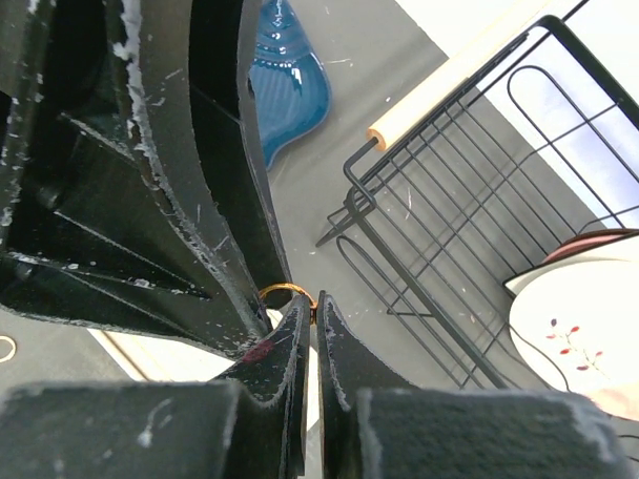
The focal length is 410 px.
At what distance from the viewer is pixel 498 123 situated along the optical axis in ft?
1.77

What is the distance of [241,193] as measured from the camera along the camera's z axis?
0.418ft

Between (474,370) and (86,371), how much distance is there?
398mm

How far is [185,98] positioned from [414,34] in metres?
0.55

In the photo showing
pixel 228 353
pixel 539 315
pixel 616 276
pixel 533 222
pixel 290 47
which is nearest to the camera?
pixel 228 353

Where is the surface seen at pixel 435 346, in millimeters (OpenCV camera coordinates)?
(131, 120, 459)

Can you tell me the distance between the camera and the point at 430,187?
498 mm

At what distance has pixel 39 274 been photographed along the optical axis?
110 mm

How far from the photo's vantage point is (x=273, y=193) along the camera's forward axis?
1.484 ft

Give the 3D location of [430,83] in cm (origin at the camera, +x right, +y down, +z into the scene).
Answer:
(7.7, -10.9, 28.6)

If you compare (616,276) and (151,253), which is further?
(616,276)

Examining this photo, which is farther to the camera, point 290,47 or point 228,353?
point 290,47

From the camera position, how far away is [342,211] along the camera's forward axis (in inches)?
18.48

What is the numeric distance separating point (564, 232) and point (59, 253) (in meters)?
0.56

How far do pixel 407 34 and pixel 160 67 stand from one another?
21.79 inches

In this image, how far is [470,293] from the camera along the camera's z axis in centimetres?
47.9

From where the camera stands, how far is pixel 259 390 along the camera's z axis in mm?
68

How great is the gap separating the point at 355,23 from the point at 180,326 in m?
0.51

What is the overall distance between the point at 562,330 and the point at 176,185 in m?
0.47

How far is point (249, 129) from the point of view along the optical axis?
4.77 inches

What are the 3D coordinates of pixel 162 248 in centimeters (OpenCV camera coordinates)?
(-4.0, 0.2, 10.6)

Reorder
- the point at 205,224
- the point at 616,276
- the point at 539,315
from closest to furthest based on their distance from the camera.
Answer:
the point at 205,224 < the point at 616,276 < the point at 539,315

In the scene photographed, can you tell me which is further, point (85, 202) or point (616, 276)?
point (616, 276)
